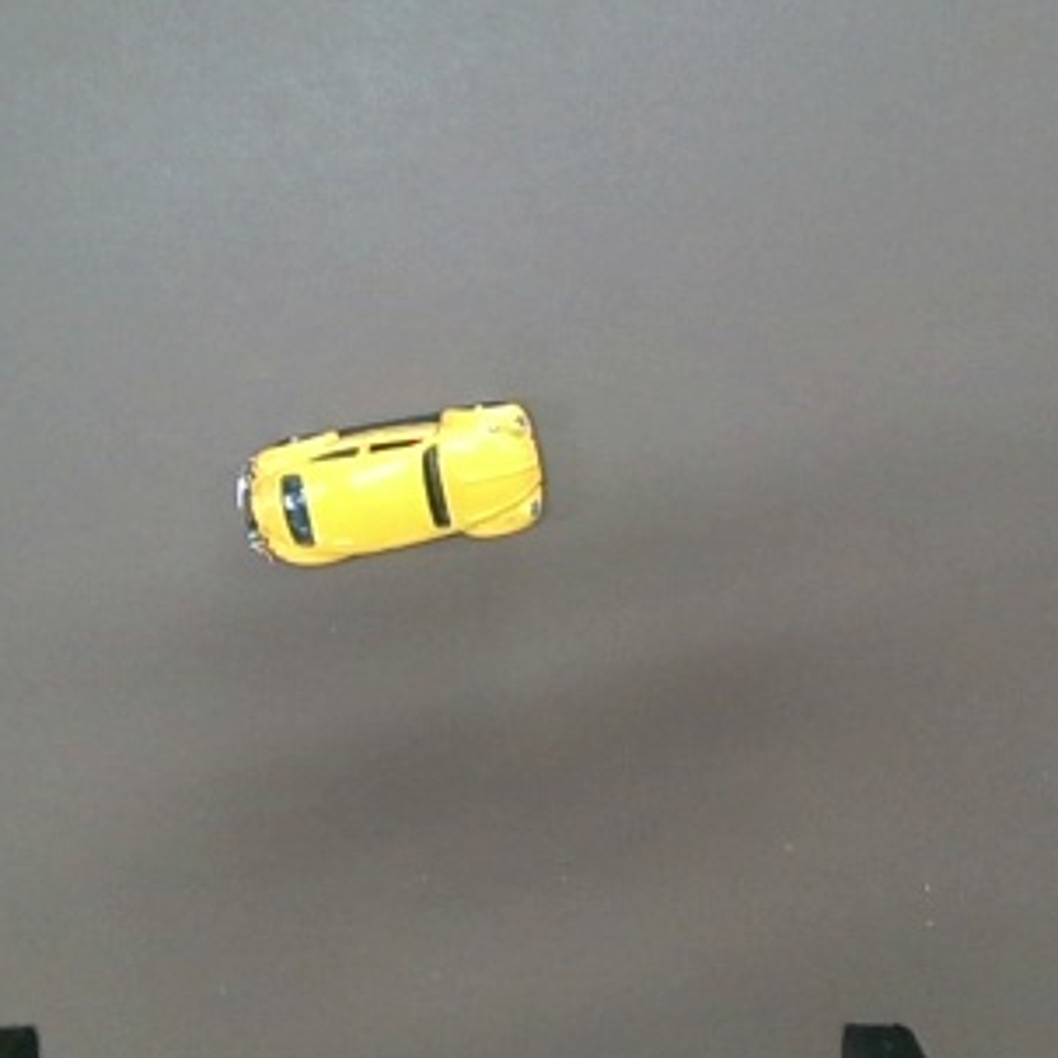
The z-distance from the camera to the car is 47.1 centimetres.
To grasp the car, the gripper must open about 4.5 centimetres.
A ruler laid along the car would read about 10.7 centimetres.
